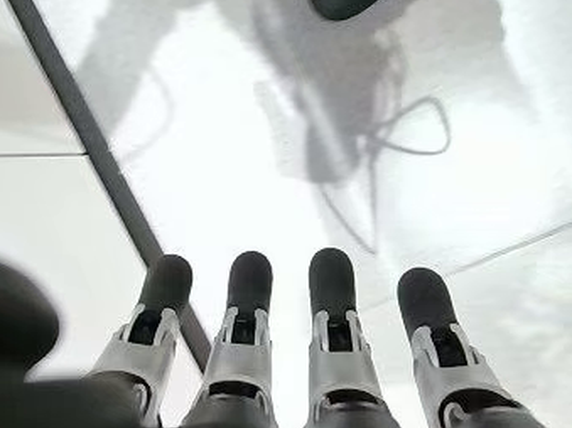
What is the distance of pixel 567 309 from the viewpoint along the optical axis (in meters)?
0.56

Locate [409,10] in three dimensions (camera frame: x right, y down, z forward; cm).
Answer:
(12.6, -20.8, 56.3)

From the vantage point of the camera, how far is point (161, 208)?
642mm

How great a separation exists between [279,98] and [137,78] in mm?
180

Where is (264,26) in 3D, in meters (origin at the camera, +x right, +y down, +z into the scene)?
(-0.026, -0.209, 0.595)

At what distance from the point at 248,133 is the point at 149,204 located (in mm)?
158

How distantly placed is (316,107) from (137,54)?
228mm

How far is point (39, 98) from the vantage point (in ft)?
1.69

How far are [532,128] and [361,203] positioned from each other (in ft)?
0.60

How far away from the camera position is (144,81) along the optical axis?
2.066ft

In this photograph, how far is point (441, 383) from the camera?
87 millimetres

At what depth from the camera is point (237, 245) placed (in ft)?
2.06

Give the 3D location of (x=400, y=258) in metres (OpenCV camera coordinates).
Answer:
(0.132, 0.052, 0.590)

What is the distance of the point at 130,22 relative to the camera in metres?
0.63

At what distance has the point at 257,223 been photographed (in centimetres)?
62.0

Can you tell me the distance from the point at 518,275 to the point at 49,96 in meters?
0.54

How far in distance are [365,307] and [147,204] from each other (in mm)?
303

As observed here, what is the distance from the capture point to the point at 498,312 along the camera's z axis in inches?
22.61
